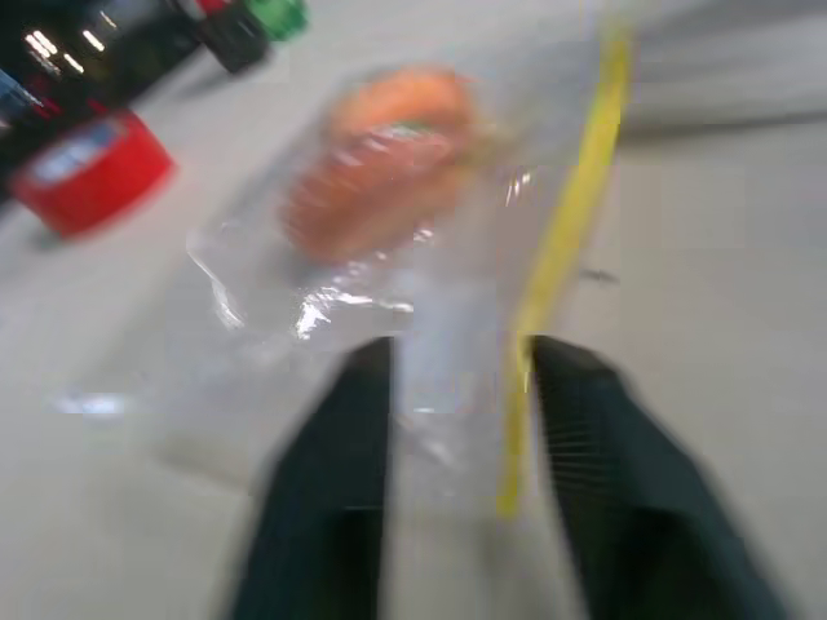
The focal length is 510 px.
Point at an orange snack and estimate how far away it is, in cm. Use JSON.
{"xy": [427, 96], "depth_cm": 20.7}
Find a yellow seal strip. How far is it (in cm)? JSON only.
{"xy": [561, 242], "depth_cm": 16.7}
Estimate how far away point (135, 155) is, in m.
0.370
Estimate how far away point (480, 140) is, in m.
0.226
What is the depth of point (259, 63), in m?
0.487
